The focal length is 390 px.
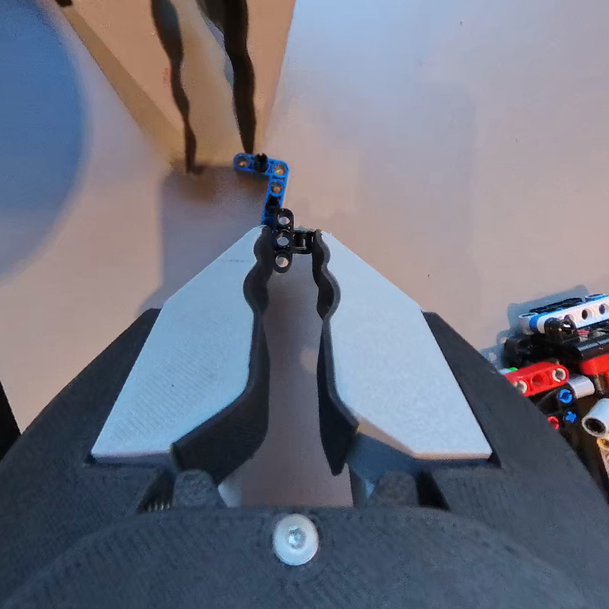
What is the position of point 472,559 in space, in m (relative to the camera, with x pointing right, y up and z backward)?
(0.021, -0.031, -0.052)

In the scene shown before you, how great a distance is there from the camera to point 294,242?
14.3 cm

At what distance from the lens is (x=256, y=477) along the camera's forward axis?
0.17 metres

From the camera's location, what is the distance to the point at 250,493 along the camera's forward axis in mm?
169

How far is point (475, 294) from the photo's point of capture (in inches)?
6.94

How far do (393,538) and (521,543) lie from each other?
0.02m

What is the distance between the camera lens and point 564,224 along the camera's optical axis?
179 millimetres

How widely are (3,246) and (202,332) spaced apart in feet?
0.41

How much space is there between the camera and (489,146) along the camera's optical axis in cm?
17.5

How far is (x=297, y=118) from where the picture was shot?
16.5 cm

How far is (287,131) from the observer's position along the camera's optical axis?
165mm

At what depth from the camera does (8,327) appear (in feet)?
0.51

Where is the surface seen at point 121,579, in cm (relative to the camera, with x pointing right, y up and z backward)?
(-2.2, -3.2, -4.8)

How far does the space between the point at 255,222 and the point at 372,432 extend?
117mm

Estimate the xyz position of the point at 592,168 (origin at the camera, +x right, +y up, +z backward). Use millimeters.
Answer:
(133, 64, -180)
